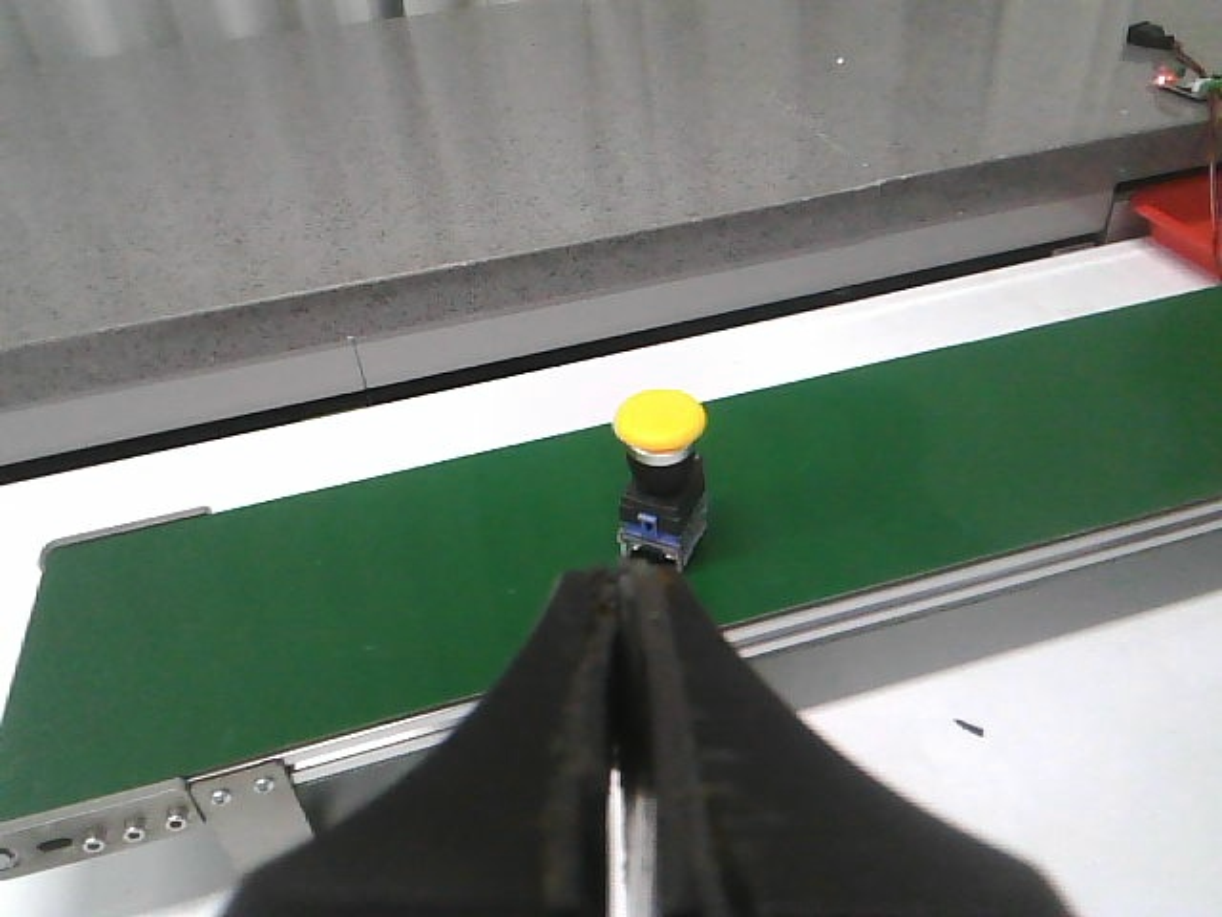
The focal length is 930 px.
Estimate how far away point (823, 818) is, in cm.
6.6
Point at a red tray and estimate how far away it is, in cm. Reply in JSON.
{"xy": [1173, 205], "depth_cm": 74.8}
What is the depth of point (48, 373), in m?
0.566
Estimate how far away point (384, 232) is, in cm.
64.1
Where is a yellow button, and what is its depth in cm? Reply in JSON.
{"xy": [659, 419], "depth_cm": 36.7}
